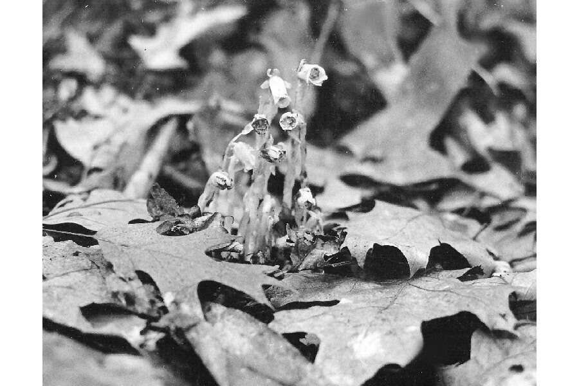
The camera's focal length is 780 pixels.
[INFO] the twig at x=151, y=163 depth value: 0.458 m
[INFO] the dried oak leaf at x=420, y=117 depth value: 0.468 m
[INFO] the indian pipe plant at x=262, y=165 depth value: 0.349 m
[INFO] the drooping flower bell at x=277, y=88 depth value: 0.342 m
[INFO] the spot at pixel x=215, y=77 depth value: 0.480 m
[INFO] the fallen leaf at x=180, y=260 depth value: 0.317 m
